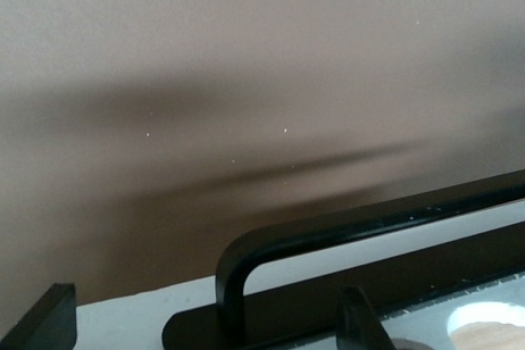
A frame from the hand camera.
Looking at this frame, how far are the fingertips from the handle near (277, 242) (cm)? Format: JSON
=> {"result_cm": 3.3}
